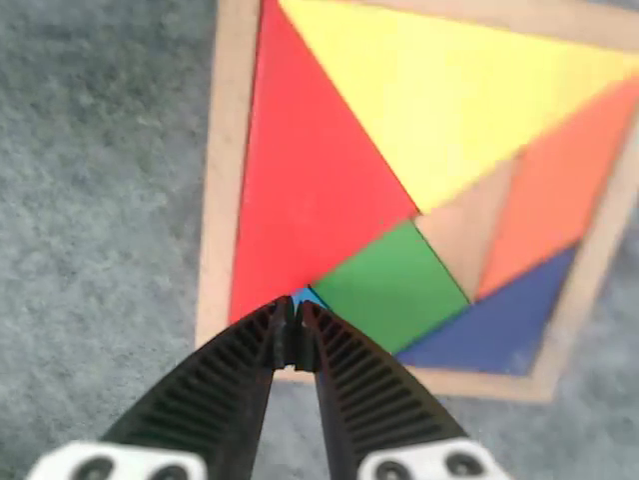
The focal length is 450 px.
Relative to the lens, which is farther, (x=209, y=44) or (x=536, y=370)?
(x=536, y=370)

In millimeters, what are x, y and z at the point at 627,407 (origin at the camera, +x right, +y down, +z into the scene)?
(118, 65, 171)

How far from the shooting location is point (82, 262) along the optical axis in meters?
0.146

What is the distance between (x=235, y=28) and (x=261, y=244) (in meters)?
0.059

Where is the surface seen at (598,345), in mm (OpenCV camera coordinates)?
(100, 39, 161)

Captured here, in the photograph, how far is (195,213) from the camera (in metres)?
0.141

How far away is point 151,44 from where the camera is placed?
0.124 m

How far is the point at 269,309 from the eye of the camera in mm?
120

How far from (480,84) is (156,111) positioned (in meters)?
0.090

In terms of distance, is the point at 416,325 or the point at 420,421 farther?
the point at 416,325

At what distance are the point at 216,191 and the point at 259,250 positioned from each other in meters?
0.022

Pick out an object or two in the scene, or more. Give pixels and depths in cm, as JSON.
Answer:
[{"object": "square wooden tray", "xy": [225, 150], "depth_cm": 12.5}, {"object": "yellow triangle", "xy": [449, 100], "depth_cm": 12.3}, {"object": "red triangle", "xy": [311, 200], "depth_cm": 13.1}, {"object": "green square", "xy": [394, 290], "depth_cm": 14.3}]

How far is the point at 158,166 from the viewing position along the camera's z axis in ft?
0.446

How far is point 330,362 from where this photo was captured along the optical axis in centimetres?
10.2

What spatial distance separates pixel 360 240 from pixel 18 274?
0.362 ft

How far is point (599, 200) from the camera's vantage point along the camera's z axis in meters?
0.135

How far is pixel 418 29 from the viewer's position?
0.383 ft

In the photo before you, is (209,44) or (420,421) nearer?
(420,421)
